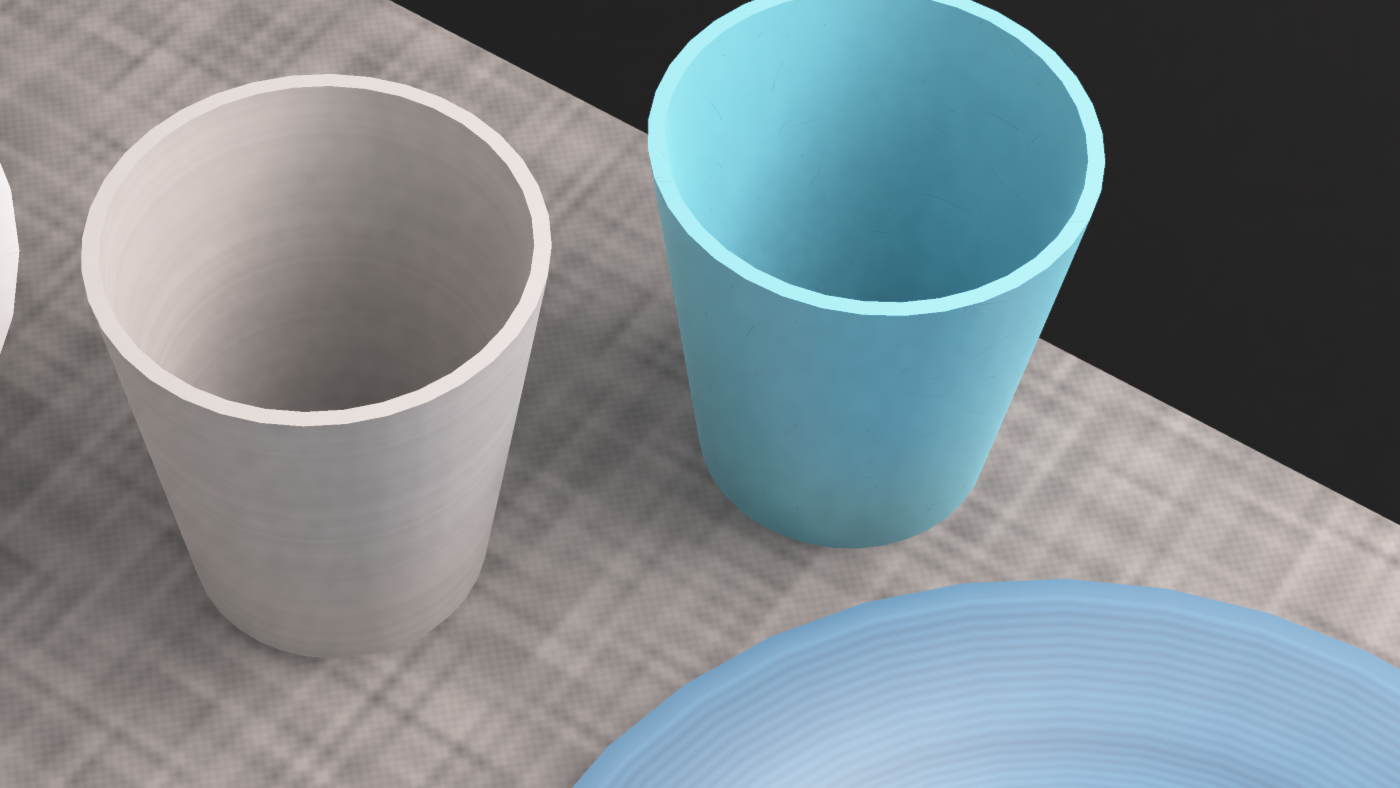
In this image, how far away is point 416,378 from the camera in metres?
0.63

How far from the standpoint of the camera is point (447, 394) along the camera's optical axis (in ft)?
1.80

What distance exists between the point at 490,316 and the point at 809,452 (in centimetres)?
6.4

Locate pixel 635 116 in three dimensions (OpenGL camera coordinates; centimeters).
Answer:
(-2.6, 11.1, -131.2)

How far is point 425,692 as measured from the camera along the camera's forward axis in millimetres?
612

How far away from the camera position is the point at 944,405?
59.4cm

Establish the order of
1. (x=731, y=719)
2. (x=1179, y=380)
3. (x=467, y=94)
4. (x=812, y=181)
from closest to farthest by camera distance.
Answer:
1. (x=731, y=719)
2. (x=812, y=181)
3. (x=467, y=94)
4. (x=1179, y=380)

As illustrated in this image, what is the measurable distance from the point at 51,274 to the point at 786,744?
19.0 centimetres

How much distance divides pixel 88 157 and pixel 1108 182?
55.6cm

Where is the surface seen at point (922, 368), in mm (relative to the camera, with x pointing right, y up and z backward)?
(39, 4, -580)

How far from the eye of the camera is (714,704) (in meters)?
0.59

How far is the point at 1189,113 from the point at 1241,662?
0.55m

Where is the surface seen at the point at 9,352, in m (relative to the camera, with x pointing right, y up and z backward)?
(-0.138, 0.008, -0.659)

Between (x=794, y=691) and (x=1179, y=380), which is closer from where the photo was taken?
(x=794, y=691)

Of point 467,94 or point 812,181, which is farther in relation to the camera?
point 467,94

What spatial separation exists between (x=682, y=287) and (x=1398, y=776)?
15.6 cm

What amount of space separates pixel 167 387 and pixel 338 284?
8.2 centimetres

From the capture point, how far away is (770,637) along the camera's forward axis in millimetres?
601

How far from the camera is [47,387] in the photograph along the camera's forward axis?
25.73 inches

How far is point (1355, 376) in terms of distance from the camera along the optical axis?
1.17 m

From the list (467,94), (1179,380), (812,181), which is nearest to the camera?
(812,181)

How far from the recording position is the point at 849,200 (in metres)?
0.65
